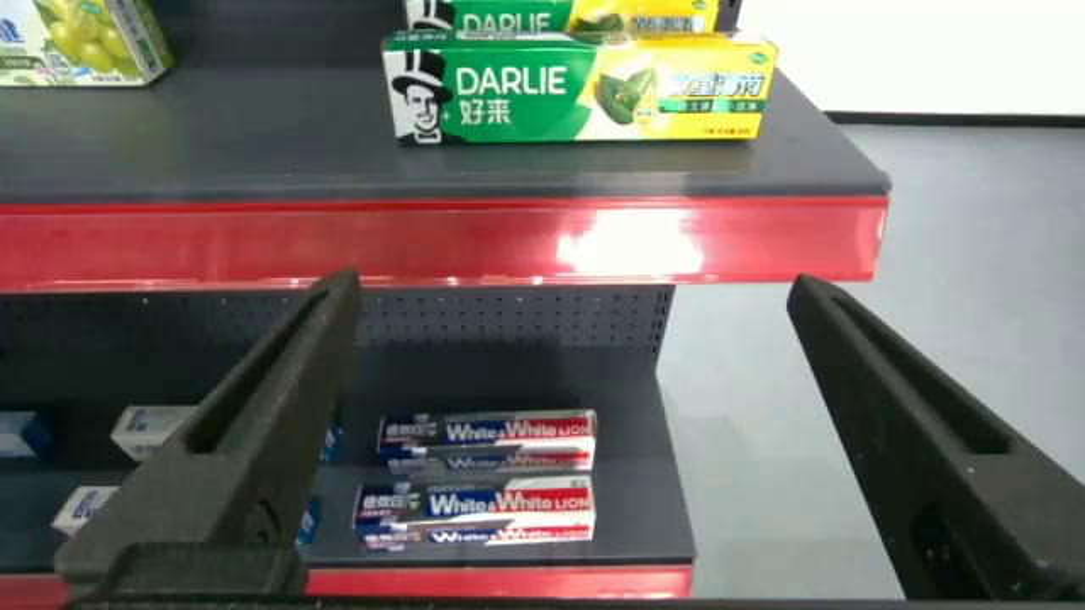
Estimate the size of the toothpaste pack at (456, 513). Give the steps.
Physical span ~ 22.8 cm
Edge pixels: (354, 518), (593, 507)
Span in the image = sqrt((593 - 354)**2 + (518 - 507)**2) = 239 px
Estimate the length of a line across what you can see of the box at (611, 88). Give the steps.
Physical span ~ 19.0 cm
Edge pixels: (389, 88), (768, 88)
Span in the image = 768 - 389 = 379 px
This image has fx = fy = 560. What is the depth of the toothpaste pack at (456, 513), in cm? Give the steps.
Depth = focal length * physical span / span in the image = 560 * 22.8 / 239 = 53.4 cm
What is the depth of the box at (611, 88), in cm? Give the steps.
Depth = focal length * physical span / span in the image = 560 * 19.0 / 379 = 28.1 cm
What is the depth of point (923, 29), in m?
2.07
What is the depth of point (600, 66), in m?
0.27
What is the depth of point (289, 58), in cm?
38.0
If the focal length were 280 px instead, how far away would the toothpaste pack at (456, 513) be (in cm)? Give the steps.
Depth = focal length * physical span / span in the image = 280 * 22.8 / 239 = 26.7 cm
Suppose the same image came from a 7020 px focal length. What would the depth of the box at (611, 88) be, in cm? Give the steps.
Depth = focal length * physical span / span in the image = 7020 * 19.0 / 379 = 351.9 cm
